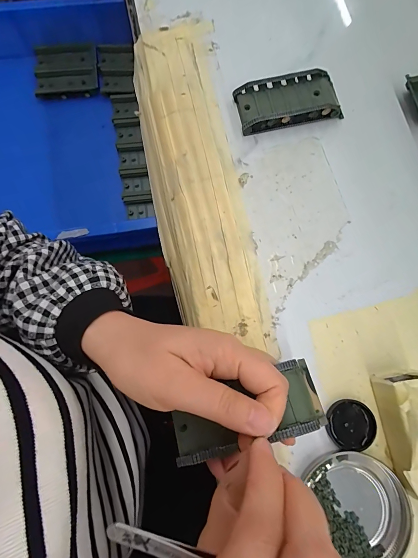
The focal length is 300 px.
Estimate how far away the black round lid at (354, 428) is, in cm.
23.1
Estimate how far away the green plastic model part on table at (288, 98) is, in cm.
28.3
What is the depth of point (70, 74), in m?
0.475
